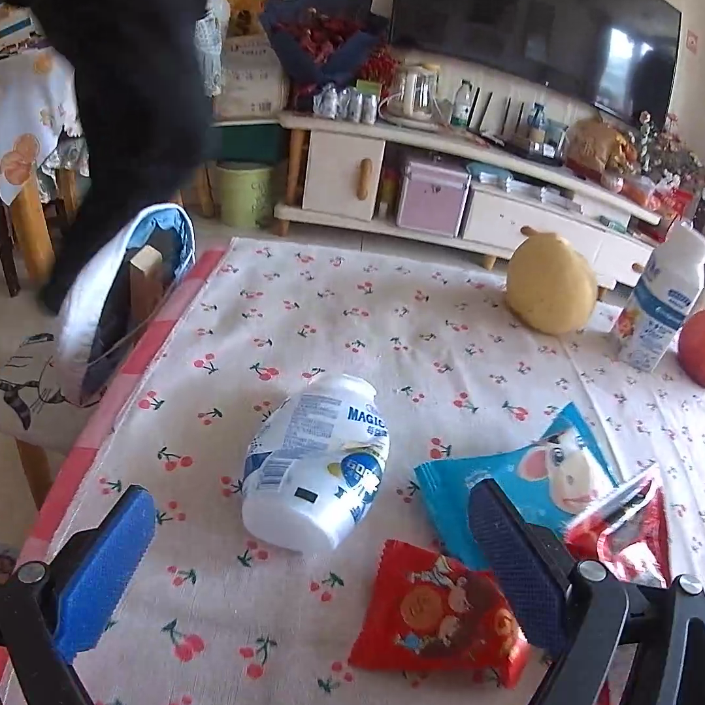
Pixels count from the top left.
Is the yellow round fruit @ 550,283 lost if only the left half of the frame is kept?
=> yes
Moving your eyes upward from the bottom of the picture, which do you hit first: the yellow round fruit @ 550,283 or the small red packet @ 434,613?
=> the small red packet
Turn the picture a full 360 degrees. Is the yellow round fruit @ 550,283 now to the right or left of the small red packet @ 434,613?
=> right
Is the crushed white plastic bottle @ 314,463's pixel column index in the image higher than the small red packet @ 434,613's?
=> no
